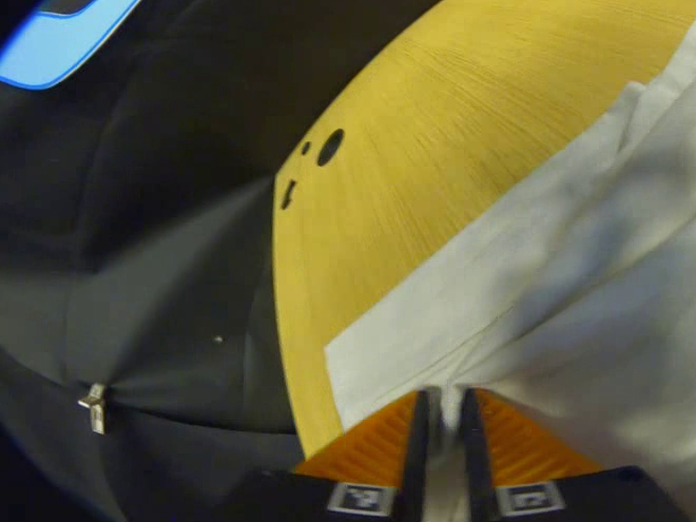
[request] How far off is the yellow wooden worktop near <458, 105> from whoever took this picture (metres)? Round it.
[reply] 0.22 m.
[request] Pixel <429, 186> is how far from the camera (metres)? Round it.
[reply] 0.21 m.
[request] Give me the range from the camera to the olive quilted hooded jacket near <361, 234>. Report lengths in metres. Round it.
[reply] I don't see the olive quilted hooded jacket anywhere in the frame.
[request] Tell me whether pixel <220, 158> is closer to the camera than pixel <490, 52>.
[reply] No.
